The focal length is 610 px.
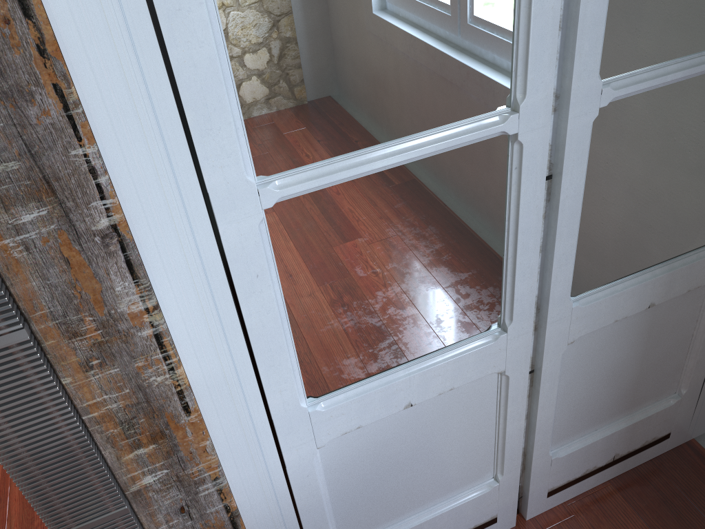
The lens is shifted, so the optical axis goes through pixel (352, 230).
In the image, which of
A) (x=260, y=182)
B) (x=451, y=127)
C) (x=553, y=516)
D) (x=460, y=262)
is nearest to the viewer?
(x=260, y=182)

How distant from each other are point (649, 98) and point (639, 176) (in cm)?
15

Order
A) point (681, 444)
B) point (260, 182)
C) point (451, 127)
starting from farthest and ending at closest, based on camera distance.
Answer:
point (681, 444) → point (451, 127) → point (260, 182)

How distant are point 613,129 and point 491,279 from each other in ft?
1.06

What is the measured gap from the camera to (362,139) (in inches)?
32.8

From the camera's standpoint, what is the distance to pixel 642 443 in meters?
1.62

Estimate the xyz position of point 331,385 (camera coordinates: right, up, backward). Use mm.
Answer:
(-37, -270, -1062)

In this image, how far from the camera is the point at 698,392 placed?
160 centimetres

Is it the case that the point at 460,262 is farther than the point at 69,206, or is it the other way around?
the point at 460,262

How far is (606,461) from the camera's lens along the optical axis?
5.24 feet

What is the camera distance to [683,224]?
1.22m

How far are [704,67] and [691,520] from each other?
118 cm

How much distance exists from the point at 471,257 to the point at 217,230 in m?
0.45

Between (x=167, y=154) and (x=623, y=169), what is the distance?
2.54 ft

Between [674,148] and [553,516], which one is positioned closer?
[674,148]

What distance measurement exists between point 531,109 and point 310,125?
338mm

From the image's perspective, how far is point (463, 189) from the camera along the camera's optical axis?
95cm

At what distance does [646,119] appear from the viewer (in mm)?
1025

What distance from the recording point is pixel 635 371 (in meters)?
1.45

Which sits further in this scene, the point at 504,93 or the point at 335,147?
the point at 504,93

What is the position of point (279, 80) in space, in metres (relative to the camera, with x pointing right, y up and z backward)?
(-0.09, 0.18, -0.75)

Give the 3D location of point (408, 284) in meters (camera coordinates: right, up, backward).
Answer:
(0.09, -0.09, -1.01)

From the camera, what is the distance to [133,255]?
0.77 m
